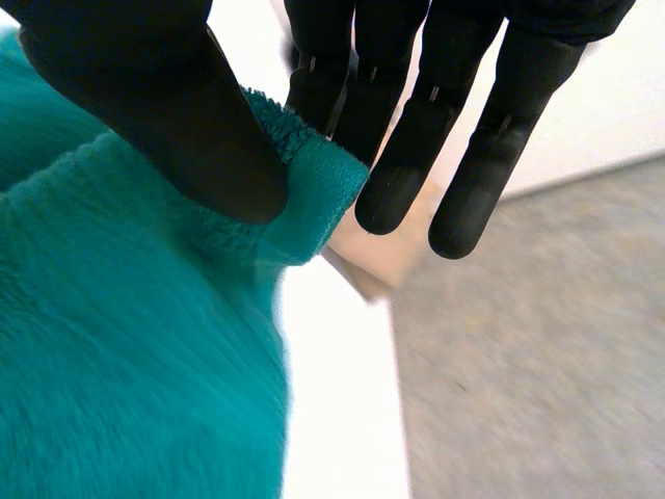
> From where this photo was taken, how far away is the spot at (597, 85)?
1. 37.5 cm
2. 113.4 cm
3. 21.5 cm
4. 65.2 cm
4
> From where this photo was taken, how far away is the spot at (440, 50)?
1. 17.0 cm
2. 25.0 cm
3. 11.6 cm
3
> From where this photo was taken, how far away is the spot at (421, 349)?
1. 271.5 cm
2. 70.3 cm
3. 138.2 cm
2
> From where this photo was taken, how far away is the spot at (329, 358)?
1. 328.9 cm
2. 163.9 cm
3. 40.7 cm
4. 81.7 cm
3
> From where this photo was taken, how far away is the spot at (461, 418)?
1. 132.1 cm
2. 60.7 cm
2
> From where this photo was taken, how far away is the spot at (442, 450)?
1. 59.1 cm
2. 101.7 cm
1
